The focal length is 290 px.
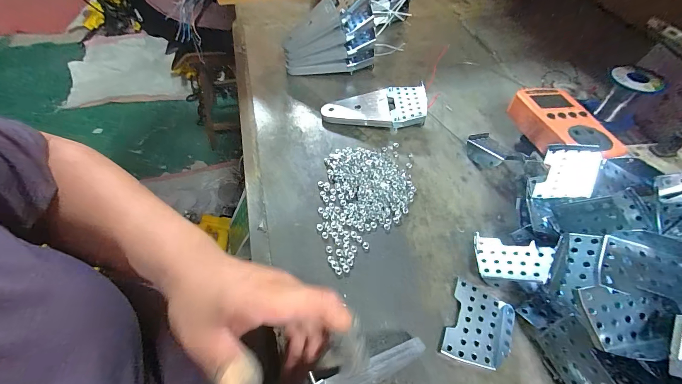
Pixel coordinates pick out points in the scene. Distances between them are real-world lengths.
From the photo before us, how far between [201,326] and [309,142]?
0.256 m

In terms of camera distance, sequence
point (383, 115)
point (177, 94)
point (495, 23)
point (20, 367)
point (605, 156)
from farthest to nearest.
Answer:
point (177, 94), point (495, 23), point (383, 115), point (605, 156), point (20, 367)

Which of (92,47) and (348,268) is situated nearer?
(348,268)

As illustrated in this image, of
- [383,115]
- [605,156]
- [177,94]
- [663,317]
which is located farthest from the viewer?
[177,94]

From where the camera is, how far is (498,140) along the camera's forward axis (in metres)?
0.388

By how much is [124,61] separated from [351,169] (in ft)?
7.476

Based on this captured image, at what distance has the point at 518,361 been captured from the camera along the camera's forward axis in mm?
247

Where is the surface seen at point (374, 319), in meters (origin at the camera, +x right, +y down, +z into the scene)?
(0.030, 0.115, 0.263)

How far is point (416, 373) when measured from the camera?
238 millimetres

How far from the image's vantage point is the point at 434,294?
277mm

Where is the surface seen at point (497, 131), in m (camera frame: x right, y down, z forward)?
(0.216, -0.084, 0.404)

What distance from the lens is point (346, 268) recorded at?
286 millimetres

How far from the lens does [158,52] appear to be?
6.246ft

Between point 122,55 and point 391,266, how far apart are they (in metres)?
2.434

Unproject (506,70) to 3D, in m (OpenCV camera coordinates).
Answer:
(0.274, -0.200, 0.482)

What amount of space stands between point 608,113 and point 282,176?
18.62 inches

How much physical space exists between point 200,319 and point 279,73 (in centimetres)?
38.7

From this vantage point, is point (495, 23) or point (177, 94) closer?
point (495, 23)

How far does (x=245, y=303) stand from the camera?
0.594ft

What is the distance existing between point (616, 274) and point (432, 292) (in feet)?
0.448

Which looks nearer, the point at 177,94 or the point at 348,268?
the point at 348,268

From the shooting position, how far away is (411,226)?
0.318m

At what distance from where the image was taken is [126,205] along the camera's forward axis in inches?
10.18
